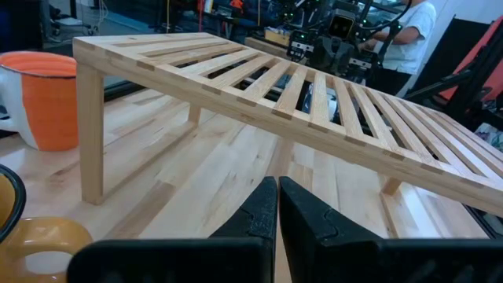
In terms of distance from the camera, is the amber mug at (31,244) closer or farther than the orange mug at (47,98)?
closer
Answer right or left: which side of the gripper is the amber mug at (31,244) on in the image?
left
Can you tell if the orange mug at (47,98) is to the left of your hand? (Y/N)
Y.
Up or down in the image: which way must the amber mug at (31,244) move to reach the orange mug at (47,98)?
up
